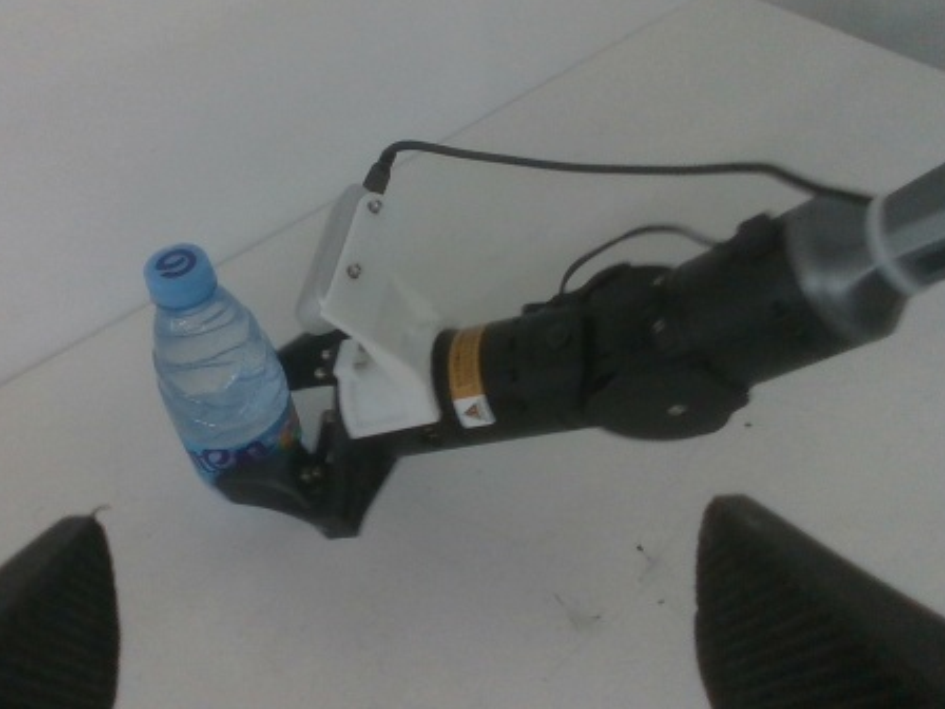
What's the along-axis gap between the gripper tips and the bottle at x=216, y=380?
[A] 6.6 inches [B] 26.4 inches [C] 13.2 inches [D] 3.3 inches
[C] 13.2 inches
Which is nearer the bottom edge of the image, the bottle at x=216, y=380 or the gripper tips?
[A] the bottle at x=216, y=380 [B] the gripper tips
[B] the gripper tips
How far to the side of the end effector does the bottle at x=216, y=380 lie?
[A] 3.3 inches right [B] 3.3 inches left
[B] 3.3 inches left
